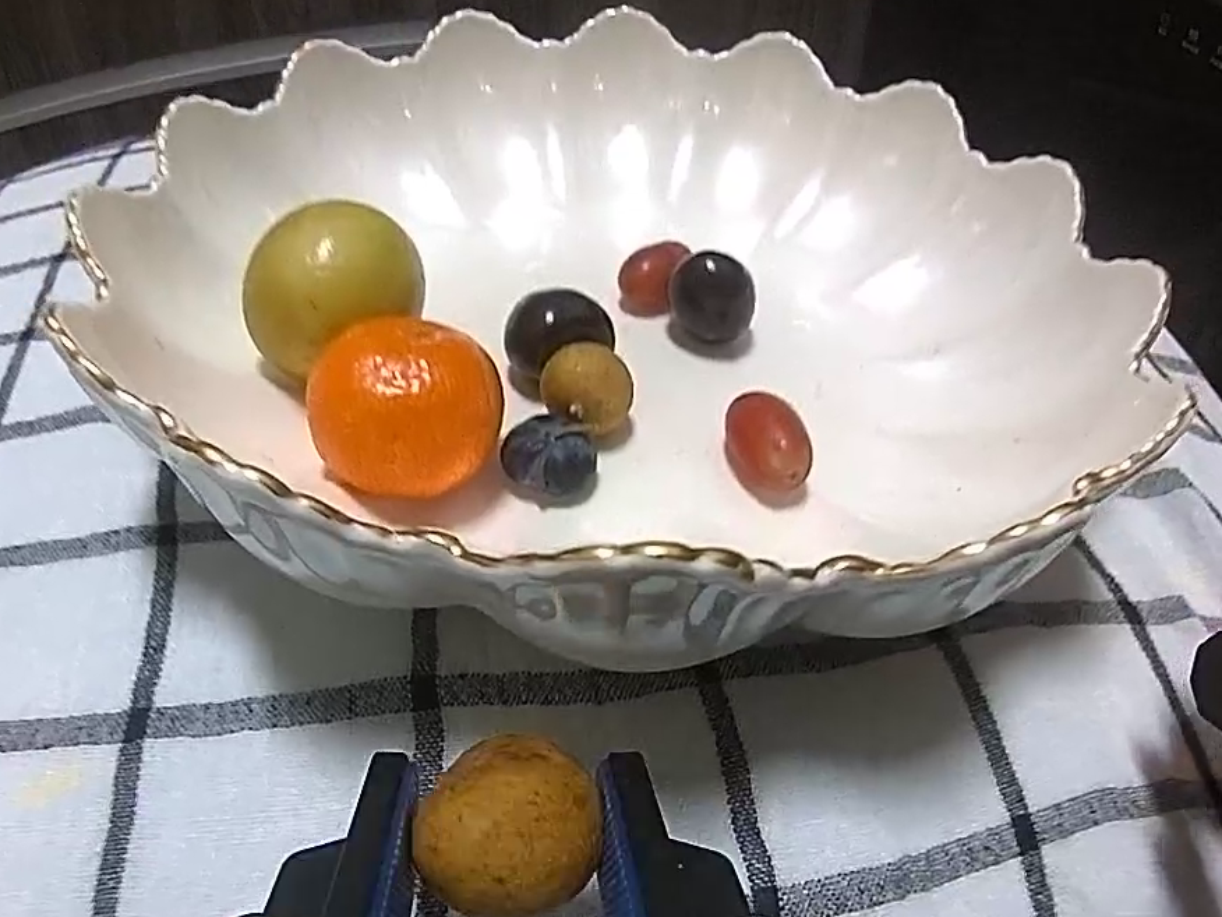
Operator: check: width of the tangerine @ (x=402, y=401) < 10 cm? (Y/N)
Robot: Y
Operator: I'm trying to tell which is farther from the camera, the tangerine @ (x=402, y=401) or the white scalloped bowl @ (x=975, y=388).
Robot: white scalloped bowl
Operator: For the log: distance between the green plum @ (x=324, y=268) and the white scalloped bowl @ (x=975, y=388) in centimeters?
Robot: 17.7
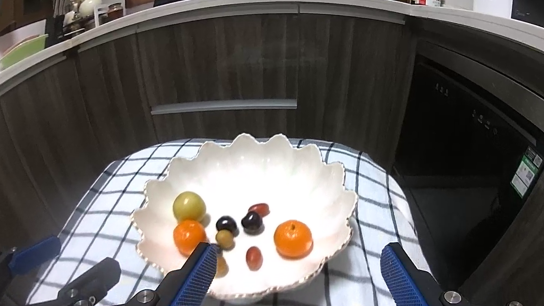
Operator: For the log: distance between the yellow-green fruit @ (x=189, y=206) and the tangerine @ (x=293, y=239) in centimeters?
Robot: 14.3
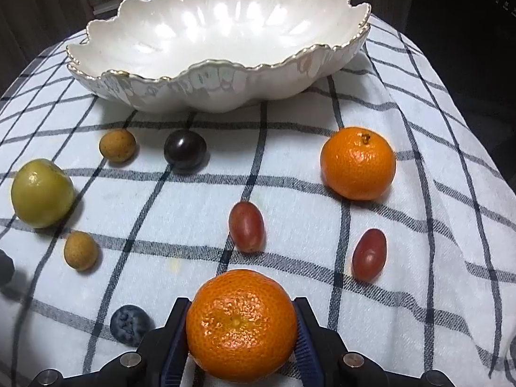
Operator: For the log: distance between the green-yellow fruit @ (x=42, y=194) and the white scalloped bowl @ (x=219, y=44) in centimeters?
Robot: 24.1
